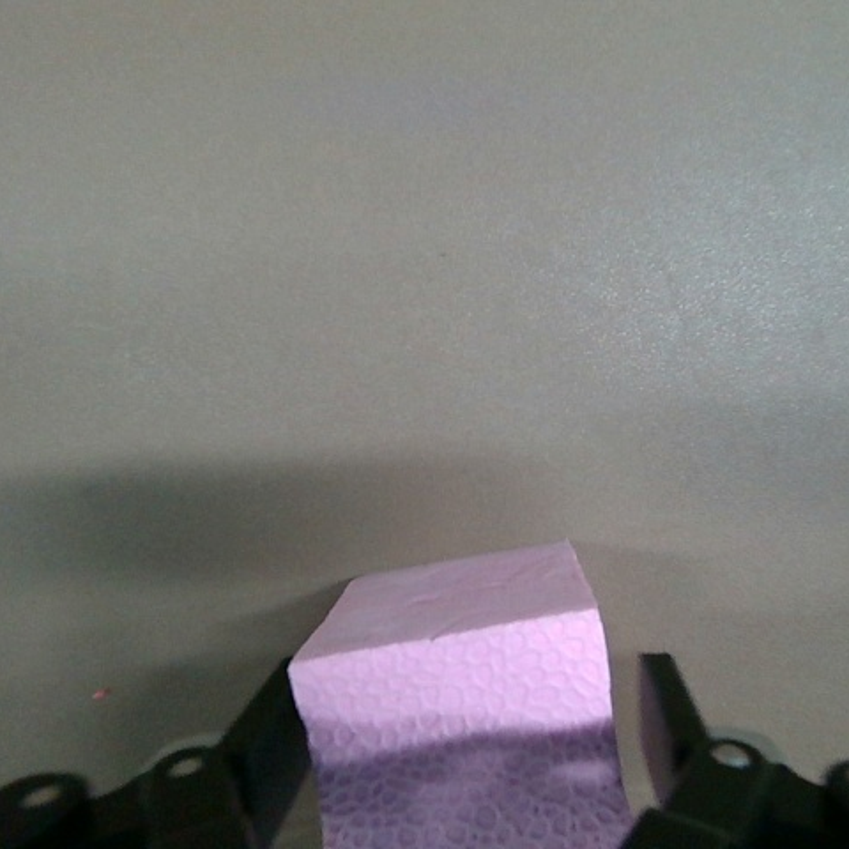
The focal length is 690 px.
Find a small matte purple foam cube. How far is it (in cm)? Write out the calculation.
Pixel: (451, 685)
Opposite edges: (310, 741), (608, 691)
Apparent size = √((608 − 310)² + (741 − 691)²) = 302 px
True size ≈ 5.6 cm
Distance from the camera = focal length × true size / apparent size = 690 × 5.6 / 302 = 12.8 cm
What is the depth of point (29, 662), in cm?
18.0
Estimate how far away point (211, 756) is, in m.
0.111
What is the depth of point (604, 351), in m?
0.189
